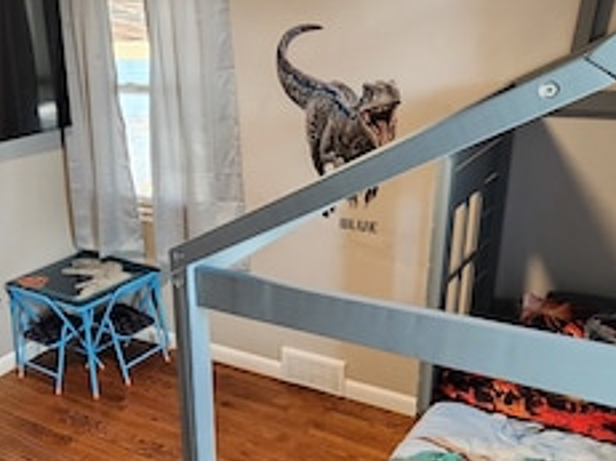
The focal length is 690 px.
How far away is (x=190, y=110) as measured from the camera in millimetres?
3105

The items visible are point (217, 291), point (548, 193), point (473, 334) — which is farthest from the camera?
point (548, 193)

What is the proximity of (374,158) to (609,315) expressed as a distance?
178 centimetres

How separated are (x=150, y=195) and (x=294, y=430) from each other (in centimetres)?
136

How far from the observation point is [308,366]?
3287mm

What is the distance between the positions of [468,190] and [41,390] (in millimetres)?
2206

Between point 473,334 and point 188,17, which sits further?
point 188,17

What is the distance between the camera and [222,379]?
3396 mm

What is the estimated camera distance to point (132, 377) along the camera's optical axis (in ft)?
11.1

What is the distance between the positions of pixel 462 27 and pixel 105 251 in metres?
2.00

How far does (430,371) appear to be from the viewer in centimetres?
239

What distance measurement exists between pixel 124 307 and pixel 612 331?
2.19 meters

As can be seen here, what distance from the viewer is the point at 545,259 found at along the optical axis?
2.76 meters

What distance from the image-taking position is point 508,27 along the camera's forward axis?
2580 millimetres

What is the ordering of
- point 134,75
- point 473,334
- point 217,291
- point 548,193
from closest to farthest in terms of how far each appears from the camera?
point 473,334 → point 217,291 → point 548,193 → point 134,75

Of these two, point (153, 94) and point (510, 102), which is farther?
point (153, 94)

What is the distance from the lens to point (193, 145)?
3141 millimetres

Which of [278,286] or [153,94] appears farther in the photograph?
[153,94]

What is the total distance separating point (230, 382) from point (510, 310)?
4.35ft

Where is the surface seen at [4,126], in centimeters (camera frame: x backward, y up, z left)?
(-300, 48, 140)

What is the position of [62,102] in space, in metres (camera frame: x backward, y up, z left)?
(-3.31, 0.64, 1.23)

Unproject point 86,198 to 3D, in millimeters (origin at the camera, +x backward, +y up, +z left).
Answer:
(-3506, 170, 1181)

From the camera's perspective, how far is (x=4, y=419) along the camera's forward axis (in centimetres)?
296
